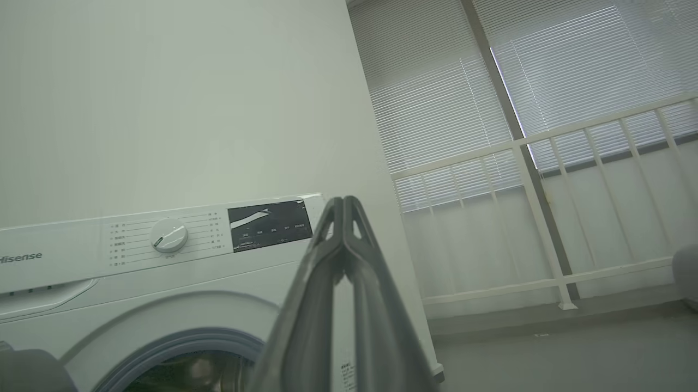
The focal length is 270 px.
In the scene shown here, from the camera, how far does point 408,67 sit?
190.1cm

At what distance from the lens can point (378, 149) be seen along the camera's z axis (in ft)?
4.385

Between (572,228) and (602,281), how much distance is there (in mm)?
358

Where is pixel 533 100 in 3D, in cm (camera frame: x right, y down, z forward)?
(116.8, -54.4, 164.5)

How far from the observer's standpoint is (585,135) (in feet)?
5.089

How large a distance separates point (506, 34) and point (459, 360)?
77.85 inches

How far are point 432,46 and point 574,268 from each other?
168.4 cm

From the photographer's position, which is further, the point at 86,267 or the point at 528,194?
the point at 528,194

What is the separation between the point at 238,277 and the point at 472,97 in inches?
71.15

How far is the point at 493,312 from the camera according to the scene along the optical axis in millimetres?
1729

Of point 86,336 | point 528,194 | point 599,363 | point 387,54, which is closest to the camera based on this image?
point 86,336

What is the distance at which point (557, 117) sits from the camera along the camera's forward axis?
1.602 meters

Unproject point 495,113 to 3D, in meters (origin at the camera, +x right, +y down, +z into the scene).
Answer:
(0.955, -0.478, 1.708)

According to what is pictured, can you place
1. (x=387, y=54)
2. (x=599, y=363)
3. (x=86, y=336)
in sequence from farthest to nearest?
(x=387, y=54)
(x=599, y=363)
(x=86, y=336)

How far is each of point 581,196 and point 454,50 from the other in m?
1.212

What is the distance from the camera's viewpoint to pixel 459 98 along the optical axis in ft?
5.851

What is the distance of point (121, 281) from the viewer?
39.9 cm

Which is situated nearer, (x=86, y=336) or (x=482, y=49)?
(x=86, y=336)

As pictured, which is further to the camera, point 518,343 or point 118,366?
point 518,343

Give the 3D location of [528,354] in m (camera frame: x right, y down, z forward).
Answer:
(0.890, 0.817, 1.268)

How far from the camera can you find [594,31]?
60.17 inches

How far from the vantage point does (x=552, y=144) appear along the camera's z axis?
5.280 feet

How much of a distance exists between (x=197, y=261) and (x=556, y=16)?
227.7cm
